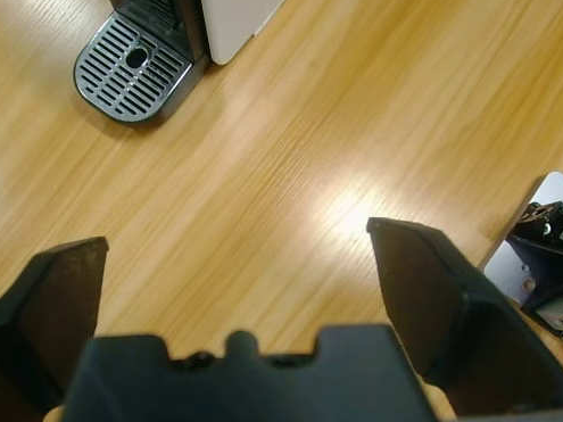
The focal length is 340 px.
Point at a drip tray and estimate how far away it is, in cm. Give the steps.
Position in the image: (131, 75)
Opposite edges: (83, 49), (181, 100)
Size in pixels = sqrt((181 - 83)^2 + (100 - 49)^2) = 110 px
Real size: about 9.0 cm
Depth = focal length * real size / size in pixels = 340 * 9.0 / 110 = 27.8 cm
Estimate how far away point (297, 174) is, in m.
0.288
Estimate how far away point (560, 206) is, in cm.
23.5
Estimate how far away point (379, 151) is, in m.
0.286
